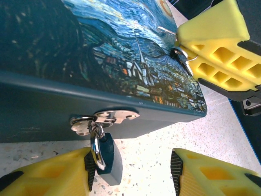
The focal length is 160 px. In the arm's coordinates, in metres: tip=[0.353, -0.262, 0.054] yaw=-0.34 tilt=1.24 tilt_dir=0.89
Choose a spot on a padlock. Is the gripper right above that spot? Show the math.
Padlock: at (109, 159)
Going straight down, the gripper lands at: (122, 159)
Gap right in the image ≈ -0.014 m
Gap up in the image ≈ -0.004 m
Image right, in the arm's axes = (cos(yaw), sin(yaw)) = (cos(-0.34), sin(-0.34)) = (0.943, -0.333)
Image up, in the arm's axes = (-sin(yaw), cos(yaw)) = (0.333, 0.943)
Move = gap right × image right + gap up × image up = -0.014 × (0.943, -0.333) + (-0.004) × (0.333, 0.943) = (-0.015, 0.001) m
New position = tip + move = (0.353, -0.262) + (-0.015, 0.001) = (0.338, -0.261) m
Length of the move = √((-0.015)² + 0.001²) = 0.015 m
Lined up (within 0.02 m)? 0.015 < 0.02, so yes
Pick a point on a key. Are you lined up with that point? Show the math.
Key: at (179, 53)
Going straight down, the gripper lands at: (122, 159)
Gap right in the image ≈ 0.006 m
Gap up in the image ≈ 0.063 m
Image right, in the arm's axes = (cos(yaw), sin(yaw)) = (cos(-0.34), sin(-0.34)) = (0.943, -0.333)
Image up, in the arm's axes = (-sin(yaw), cos(yaw)) = (0.333, 0.943)
Move = gap right × image right + gap up × image up = 0.006 × (0.943, -0.333) + 0.063 × (0.333, 0.943) = (0.027, 0.057) m
New position = tip + move = (0.353, -0.262) + (0.027, 0.057) = (0.380, -0.205) m
Length of the move = √(0.027² + 0.057²) = 0.063 m
Lined up (within 0.02 m)? 0.063 ≥ 0.02, so no
